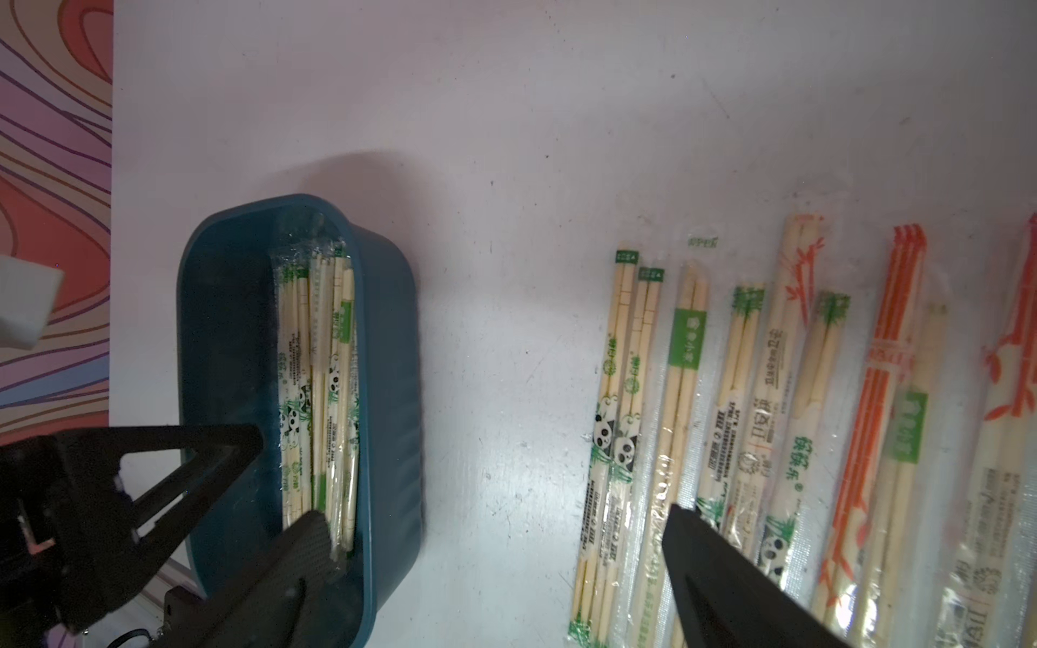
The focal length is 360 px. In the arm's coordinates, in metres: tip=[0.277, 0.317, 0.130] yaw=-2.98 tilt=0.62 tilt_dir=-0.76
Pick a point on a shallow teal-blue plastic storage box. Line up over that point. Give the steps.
Shallow teal-blue plastic storage box: pixel (224, 284)
Going straight down, the gripper lands at: (589, 425)
Gap right in the picture ≈ -0.263 m
Gap up in the picture ≈ 0.080 m
Picture right, in the arm's axes = (cos(yaw), sin(yaw)) = (cos(-2.98), sin(-2.98)) = (-0.987, -0.161)
Picture up, in the arm's axes = (-sin(yaw), cos(yaw)) = (0.161, -0.987)
Move = gap right × picture right + gap up × picture up = -0.263 × (-0.987, -0.161) + 0.080 × (0.161, -0.987) = (0.272, -0.037) m
Target = tip + move = (0.277, 0.317) + (0.272, -0.037) = (0.549, 0.280) m
Distance to move = √(0.272² + (-0.037)²) = 0.275 m
Lined up already (within 0.02 m)? 0.275 ≥ 0.02, so no
